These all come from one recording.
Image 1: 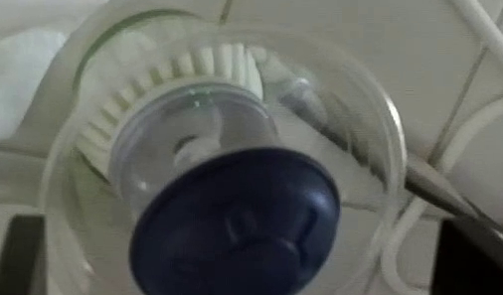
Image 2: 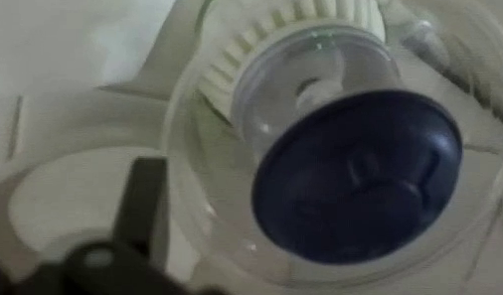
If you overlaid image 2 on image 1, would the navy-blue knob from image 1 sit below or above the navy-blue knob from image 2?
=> Below.
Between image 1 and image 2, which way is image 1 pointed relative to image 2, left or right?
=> Right.
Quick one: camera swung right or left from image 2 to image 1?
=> Right.
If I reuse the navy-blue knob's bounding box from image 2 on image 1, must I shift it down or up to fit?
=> Down.
